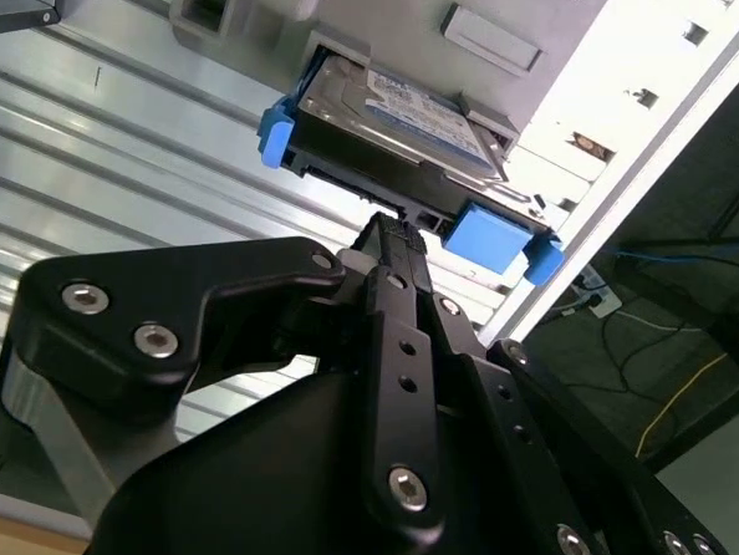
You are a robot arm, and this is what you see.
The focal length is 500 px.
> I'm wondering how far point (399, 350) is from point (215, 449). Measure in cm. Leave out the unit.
4.0
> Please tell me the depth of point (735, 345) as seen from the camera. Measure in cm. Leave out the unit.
131.9
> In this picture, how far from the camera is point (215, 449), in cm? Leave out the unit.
6.7
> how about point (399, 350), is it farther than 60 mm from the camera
yes
